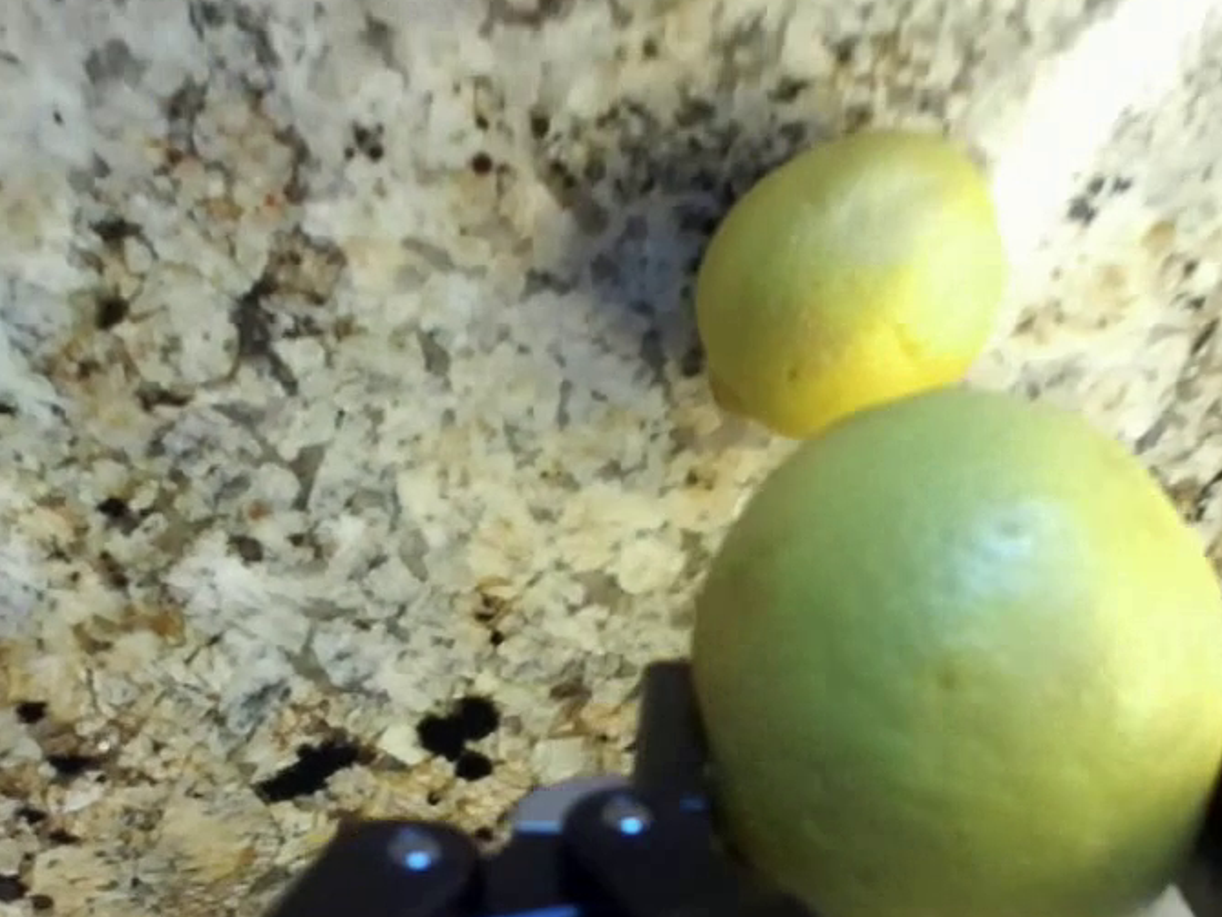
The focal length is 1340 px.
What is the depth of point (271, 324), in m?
0.295
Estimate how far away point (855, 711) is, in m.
0.123
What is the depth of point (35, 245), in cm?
27.5
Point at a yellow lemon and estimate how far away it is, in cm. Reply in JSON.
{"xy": [853, 258], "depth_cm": 26.5}
